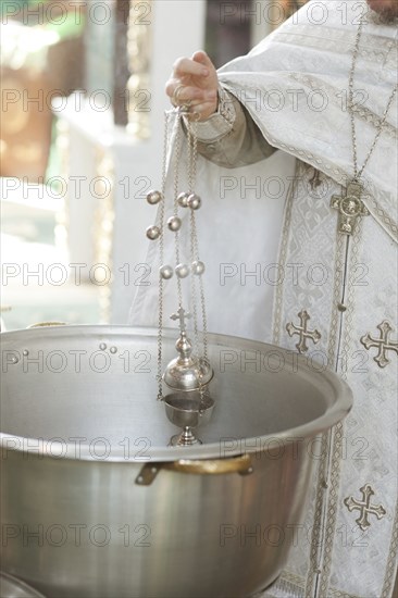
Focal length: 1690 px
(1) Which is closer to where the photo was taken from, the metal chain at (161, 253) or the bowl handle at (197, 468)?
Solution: The bowl handle sits closer.
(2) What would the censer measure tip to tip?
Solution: I'd guess 50 cm.
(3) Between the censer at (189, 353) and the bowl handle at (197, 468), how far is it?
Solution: Best guess: 40 cm.
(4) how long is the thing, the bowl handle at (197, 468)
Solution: My estimate is 14 cm.
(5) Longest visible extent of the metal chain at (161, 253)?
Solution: around 46 cm
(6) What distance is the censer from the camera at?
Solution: That's 248 cm.
